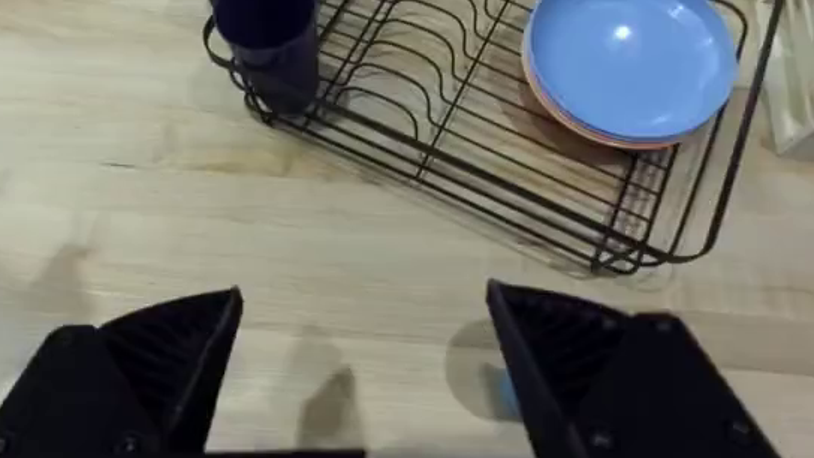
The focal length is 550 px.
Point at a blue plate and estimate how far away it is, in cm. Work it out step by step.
Position in the image: (635, 66)
Edge pixels: (531, 62), (736, 62)
Apparent size = 736 - 531 = 205 px
True size ≈ 17.3 cm
Depth = focal length · true size / apparent size = 550 · 17.3 / 205 = 46.4 cm
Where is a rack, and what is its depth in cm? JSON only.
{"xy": [428, 110], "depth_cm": 50.6}
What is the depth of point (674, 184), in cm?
48.4
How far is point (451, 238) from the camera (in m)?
0.466
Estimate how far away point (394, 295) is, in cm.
44.8
